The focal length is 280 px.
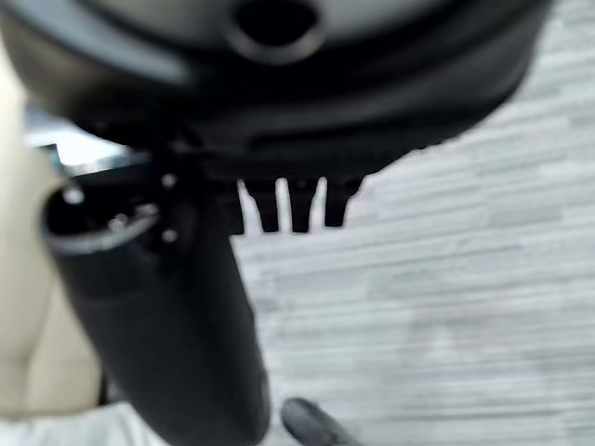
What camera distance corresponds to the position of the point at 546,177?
592 millimetres

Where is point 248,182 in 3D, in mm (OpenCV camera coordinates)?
(-16, -17, 96)

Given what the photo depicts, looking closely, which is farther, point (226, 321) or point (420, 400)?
point (420, 400)

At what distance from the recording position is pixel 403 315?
22.66 inches

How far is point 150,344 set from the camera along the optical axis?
0.07m

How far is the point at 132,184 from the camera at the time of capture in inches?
2.47

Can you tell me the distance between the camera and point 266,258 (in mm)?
696

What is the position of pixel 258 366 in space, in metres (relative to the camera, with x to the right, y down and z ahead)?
(-0.014, 0.050, 0.106)

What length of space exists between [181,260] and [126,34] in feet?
0.14

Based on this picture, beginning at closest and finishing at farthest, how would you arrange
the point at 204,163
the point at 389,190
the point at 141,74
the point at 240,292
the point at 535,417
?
the point at 141,74 < the point at 204,163 < the point at 240,292 < the point at 535,417 < the point at 389,190

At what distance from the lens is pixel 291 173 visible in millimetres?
75

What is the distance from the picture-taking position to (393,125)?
2.33 inches

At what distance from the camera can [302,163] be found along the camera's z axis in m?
0.07

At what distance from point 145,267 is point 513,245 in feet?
2.27

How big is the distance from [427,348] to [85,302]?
605mm

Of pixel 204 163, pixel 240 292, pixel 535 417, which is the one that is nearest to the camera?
pixel 204 163

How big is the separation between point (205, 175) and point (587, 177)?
31.71 inches

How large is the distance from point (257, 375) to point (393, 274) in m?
0.55

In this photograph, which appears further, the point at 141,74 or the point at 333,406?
the point at 333,406

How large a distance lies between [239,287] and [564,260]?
2.281 feet

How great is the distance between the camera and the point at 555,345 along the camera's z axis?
49.6 centimetres

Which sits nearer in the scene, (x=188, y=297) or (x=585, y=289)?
(x=188, y=297)

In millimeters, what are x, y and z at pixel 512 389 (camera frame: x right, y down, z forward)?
(380, 275, 491)
